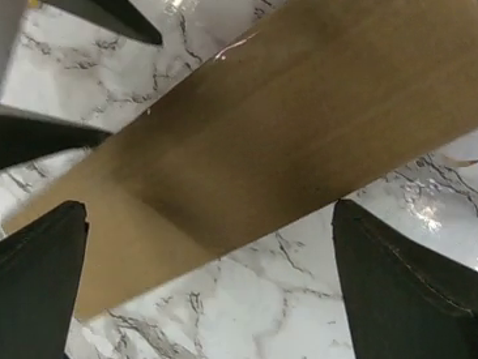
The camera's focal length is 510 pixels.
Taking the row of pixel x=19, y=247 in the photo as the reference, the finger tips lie above it.
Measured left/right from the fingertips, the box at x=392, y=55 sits 0.046 metres right.
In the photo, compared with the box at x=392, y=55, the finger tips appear lower.
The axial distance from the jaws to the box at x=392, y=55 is 0.016 metres.
